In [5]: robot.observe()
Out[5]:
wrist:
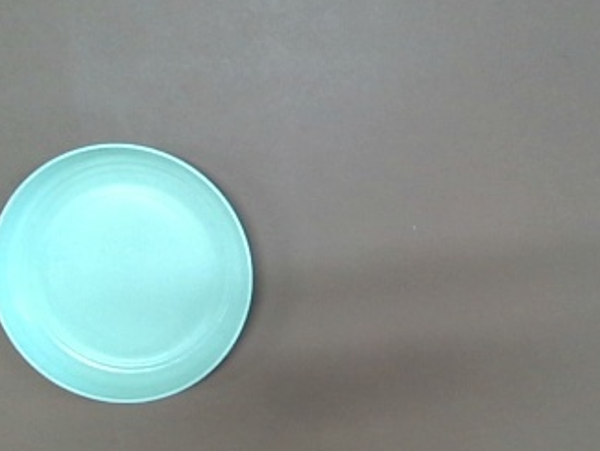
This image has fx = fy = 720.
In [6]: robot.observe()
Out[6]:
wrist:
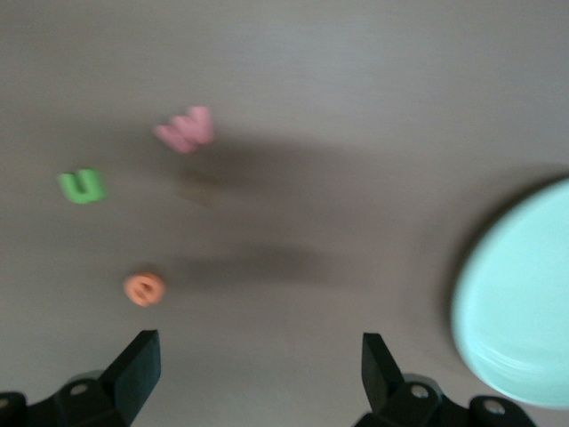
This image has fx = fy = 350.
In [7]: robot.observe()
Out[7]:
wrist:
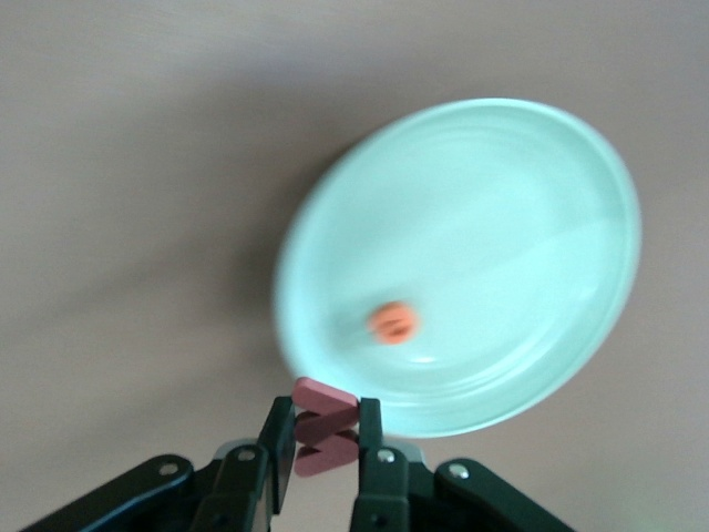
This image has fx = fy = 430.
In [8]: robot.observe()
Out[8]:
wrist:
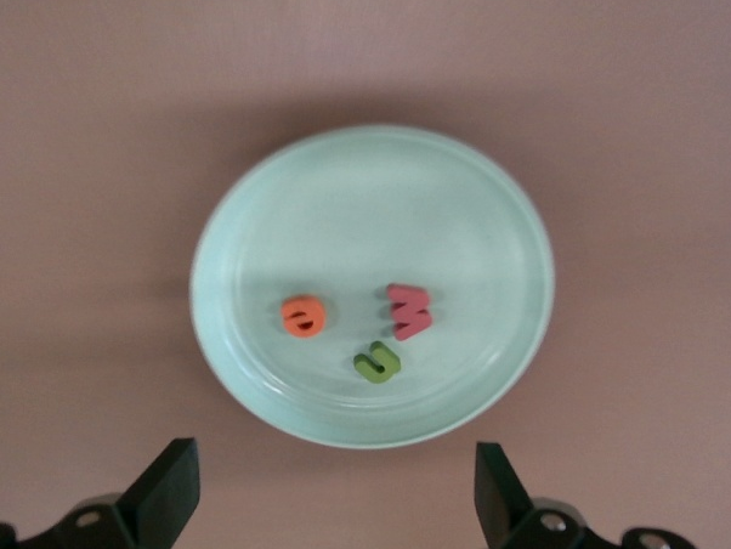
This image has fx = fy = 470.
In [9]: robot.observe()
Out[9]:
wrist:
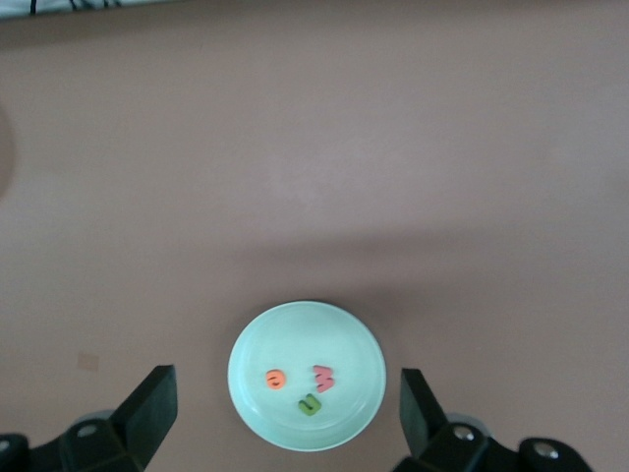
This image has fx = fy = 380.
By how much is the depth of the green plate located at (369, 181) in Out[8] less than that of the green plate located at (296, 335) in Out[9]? 241 mm
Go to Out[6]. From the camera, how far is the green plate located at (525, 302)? 278 mm
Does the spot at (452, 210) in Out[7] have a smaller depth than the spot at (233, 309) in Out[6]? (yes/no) yes
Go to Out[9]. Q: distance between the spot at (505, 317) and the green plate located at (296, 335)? 269 mm
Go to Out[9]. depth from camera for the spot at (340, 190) 479 mm
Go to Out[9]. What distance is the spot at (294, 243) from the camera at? 488 mm
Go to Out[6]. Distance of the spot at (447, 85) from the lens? 235 mm
